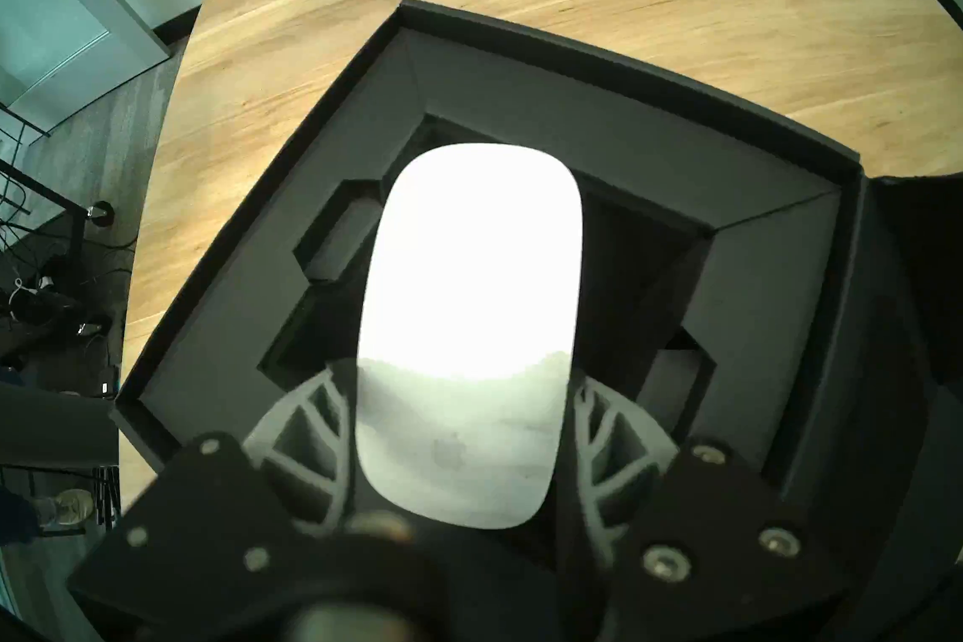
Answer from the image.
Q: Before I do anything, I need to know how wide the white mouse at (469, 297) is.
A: Close to 2.2 inches.
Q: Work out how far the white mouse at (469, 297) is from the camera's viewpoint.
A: 4.3 inches or so.
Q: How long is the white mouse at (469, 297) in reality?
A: Looks like 4.2 inches.
